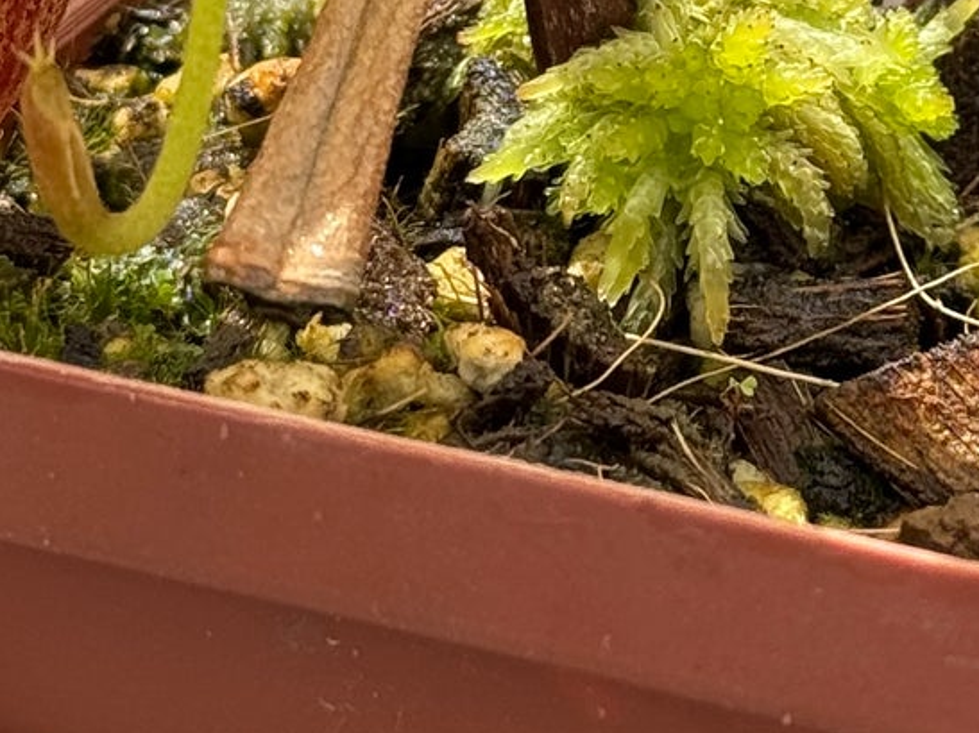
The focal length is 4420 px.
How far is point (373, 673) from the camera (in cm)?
22.5
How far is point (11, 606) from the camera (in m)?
0.231
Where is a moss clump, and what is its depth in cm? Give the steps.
Position in the image: (731, 106)
Endpoints: (478, 168), (936, 77)
Size in pixels = sqrt((936 - 478)^2 + (168 - 77)^2) = 467 px
Actual size: about 2.5 cm
Distance = focal length * actual size / size in pixels = 4420 * 2.5 / 467 = 23.7 cm
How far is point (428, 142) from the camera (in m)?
0.248
